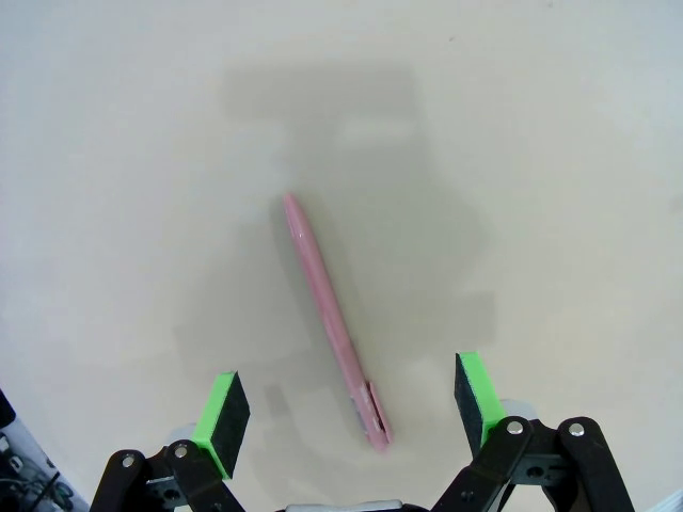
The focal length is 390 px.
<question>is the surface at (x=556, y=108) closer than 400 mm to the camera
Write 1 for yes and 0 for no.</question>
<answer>1</answer>
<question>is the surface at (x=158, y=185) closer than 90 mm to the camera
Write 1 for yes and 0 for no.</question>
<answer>0</answer>
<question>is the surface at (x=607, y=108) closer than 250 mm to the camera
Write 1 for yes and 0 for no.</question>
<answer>1</answer>
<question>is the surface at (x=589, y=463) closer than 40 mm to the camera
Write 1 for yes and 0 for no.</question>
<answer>0</answer>
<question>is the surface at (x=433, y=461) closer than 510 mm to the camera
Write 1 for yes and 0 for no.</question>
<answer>1</answer>
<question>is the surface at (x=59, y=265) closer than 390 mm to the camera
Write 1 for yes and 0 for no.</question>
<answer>1</answer>
